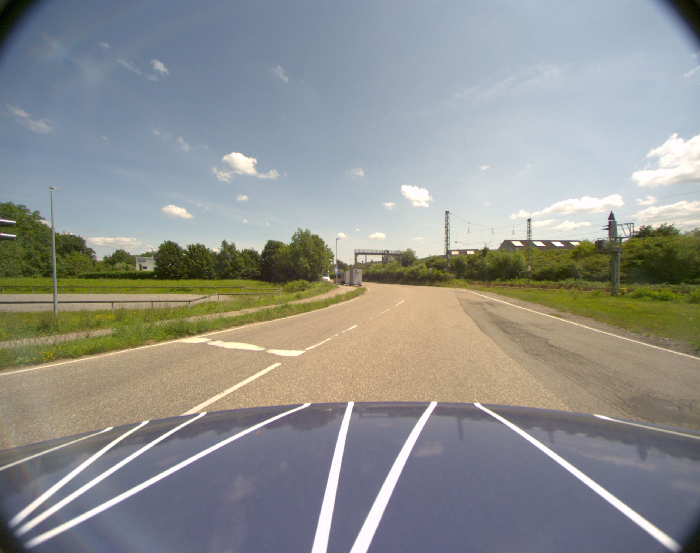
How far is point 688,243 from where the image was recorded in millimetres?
29146

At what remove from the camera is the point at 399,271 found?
43.8m

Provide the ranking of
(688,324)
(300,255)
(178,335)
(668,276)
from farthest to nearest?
(300,255)
(668,276)
(688,324)
(178,335)

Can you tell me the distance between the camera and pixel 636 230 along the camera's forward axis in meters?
39.2

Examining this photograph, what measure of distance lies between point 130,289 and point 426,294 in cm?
4003

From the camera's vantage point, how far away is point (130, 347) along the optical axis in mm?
5815

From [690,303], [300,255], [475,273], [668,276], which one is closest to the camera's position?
[690,303]

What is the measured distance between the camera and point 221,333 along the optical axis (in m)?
7.90

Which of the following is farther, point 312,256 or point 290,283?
point 312,256

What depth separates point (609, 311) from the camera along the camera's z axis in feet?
37.2

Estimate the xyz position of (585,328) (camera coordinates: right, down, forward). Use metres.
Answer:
(7.73, 1.62, 8.10)

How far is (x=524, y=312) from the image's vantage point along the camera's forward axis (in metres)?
11.2

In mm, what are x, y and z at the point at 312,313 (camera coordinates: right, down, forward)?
(-1923, 1679, 12137)

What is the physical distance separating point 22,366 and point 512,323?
1259 centimetres

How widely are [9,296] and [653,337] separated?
160 feet

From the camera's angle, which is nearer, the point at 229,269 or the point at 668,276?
the point at 668,276

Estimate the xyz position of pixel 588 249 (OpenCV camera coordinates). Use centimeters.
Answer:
(3864, -492, 4003)

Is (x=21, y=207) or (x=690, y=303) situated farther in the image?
(x=21, y=207)

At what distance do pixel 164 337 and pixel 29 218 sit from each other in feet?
289

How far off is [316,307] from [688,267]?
4185 cm

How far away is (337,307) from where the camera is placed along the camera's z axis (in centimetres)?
1420

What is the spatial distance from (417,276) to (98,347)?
3614cm

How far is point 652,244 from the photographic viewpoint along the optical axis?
103 ft
